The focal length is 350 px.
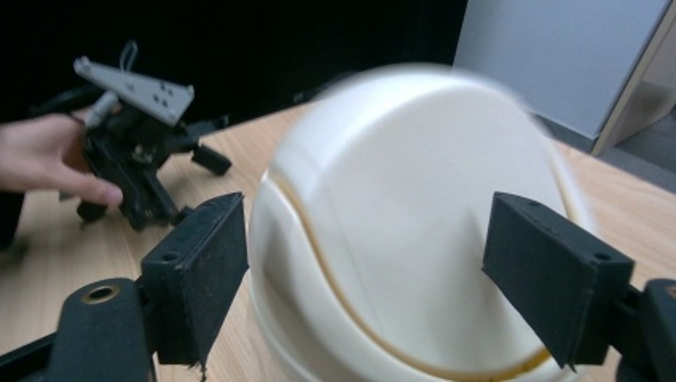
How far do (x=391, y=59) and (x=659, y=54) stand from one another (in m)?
0.932

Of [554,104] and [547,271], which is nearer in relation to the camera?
[547,271]

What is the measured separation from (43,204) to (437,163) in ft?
1.482

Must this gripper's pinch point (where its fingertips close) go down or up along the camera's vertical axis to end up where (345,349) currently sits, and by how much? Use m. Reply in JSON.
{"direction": "down", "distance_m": 0.037}

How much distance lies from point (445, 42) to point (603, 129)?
700 millimetres

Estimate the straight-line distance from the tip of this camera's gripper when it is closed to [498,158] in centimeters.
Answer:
4.8

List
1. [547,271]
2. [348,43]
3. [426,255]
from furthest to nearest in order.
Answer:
[348,43] → [426,255] → [547,271]

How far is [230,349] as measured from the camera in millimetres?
250

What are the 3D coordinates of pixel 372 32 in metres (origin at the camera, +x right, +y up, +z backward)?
(0.160, 0.726, -1.585)

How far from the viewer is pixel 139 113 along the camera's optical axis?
27.3 centimetres

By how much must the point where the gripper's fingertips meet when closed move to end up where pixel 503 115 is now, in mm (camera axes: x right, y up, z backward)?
(47, 32, -3)

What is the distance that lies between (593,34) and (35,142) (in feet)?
5.098

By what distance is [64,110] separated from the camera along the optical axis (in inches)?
10.84

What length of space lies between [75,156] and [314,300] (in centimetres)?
28.2

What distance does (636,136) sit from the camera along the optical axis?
1456 mm

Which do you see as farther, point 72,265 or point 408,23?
point 408,23

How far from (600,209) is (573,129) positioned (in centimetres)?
128.7

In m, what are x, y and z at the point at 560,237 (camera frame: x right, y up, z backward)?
(0.046, -0.010, -0.071)

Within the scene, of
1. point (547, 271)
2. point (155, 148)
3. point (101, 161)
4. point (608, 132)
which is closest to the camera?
point (547, 271)

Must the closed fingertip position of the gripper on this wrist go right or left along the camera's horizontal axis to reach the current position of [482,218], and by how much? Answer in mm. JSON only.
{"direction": "right", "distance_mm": 31}

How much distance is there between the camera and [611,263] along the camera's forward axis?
62 mm

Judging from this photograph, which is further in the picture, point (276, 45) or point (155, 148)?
point (276, 45)

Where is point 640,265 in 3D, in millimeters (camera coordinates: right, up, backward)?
(254, -63, -289)

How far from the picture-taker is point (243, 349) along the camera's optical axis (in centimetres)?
24.9

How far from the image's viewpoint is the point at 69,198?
386 millimetres

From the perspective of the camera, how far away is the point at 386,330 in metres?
0.099

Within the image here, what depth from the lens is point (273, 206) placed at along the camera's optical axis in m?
0.096
